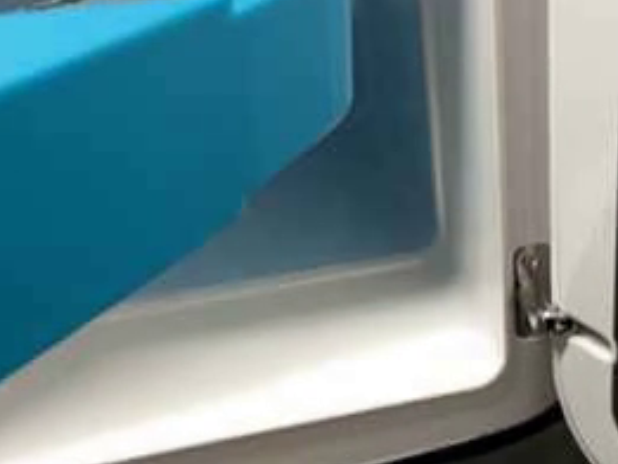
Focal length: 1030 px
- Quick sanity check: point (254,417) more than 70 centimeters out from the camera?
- no
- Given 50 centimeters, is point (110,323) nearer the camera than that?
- yes
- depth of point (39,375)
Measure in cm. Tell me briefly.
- 37.7 centimeters from the camera.
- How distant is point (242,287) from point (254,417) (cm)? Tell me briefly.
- Around 7.1 centimeters, point to point.
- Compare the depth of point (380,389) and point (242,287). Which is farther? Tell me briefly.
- Probably point (242,287).
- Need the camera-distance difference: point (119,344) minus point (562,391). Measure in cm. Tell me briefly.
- By about 5.3 centimeters.
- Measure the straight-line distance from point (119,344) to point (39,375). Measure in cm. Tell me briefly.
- About 2.9 centimeters.
